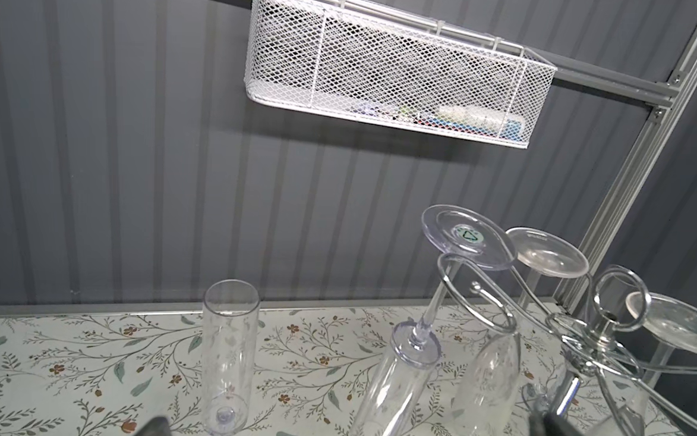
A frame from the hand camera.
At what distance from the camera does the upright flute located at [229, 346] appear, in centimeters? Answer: Close to 33.3 cm.
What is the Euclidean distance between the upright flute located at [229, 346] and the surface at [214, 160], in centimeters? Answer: It comes to 32.1 cm.
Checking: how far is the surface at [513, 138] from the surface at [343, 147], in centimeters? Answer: Somewhere around 25.1 cm.
